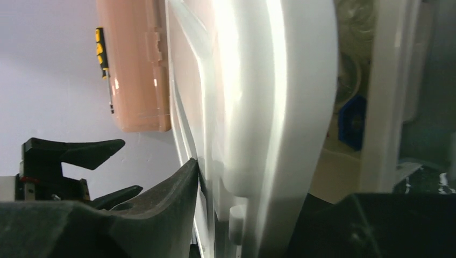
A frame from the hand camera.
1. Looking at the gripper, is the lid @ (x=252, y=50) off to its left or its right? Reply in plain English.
Measured against the claw, the lid @ (x=252, y=50) lies right.
